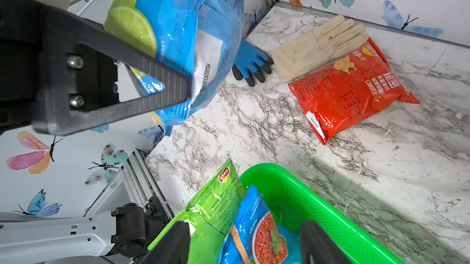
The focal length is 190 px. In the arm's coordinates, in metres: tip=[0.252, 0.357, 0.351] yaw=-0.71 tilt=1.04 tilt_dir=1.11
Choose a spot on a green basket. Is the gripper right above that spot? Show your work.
Green basket: pixel (371, 263)
Where the gripper would land: (310, 240)
Offset right in the picture ≈ 0.089 m
Offset up in the picture ≈ -0.030 m
Picture right, in the arm's axes = (cos(yaw), sin(yaw)) = (cos(-0.71), sin(-0.71)) = (0.758, -0.652)
Picture up, in the arm's axes = (-sin(yaw), cos(yaw)) = (0.652, 0.758)
Move = offset right × picture right + offset up × picture up = 0.089 × (0.758, -0.652) + (-0.030) × (0.652, 0.758) = (0.048, -0.081) m
Goal = tip + move = (0.252, 0.357) + (0.048, -0.081) = (0.300, 0.276) m
Distance to move = √(0.048² + (-0.081)²) = 0.094 m
Lined up (within 0.02 m)? 0.094 ≥ 0.02, so no
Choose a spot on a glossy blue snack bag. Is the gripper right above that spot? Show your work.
Glossy blue snack bag: pixel (267, 240)
Where the gripper would land: (310, 240)
Offset right in the picture ≈ -0.035 m
Offset up in the picture ≈ -0.001 m
Picture right, in the arm's axes = (cos(yaw), sin(yaw)) = (cos(-0.71), sin(-0.71)) = (0.758, -0.652)
Picture up, in the arm's axes = (-sin(yaw), cos(yaw)) = (0.652, 0.758)
Move = offset right × picture right + offset up × picture up = -0.035 × (0.758, -0.652) + (-0.001) × (0.652, 0.758) = (-0.027, 0.022) m
Goal = tip + move = (0.252, 0.357) + (-0.027, 0.022) = (0.225, 0.379) m
Distance to move = √((-0.027)² + 0.022²) = 0.035 m
Lined up (within 0.02 m)? 0.035 ≥ 0.02, so no
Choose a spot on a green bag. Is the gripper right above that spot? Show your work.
Green bag: pixel (208, 214)
Where the gripper would land: (310, 240)
Offset right in the picture ≈ -0.116 m
Offset up in the picture ≈ 0.029 m
Picture right, in the arm's axes = (cos(yaw), sin(yaw)) = (cos(-0.71), sin(-0.71)) = (0.758, -0.652)
Picture up, in the arm's axes = (-sin(yaw), cos(yaw)) = (0.652, 0.758)
Move = offset right × picture right + offset up × picture up = -0.116 × (0.758, -0.652) + 0.029 × (0.652, 0.758) = (-0.069, 0.098) m
Goal = tip + move = (0.252, 0.357) + (-0.069, 0.098) = (0.183, 0.455) m
Distance to move = √((-0.069)² + 0.098²) = 0.120 m
Lined up (within 0.02 m)? 0.120 ≥ 0.02, so no
